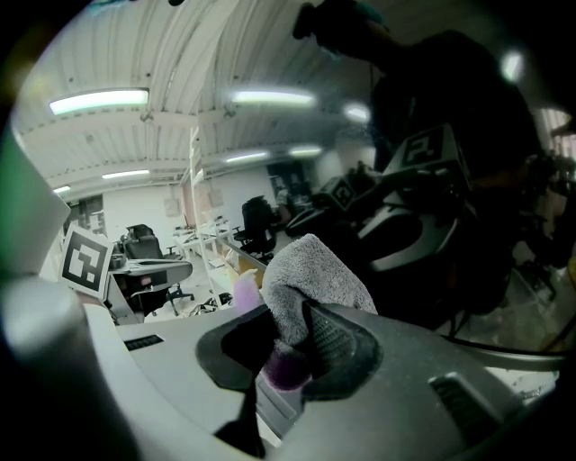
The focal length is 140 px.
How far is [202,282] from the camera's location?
227.1 centimetres

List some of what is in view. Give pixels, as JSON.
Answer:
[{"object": "cloth", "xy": [310, 271]}]

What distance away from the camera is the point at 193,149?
3.418 ft
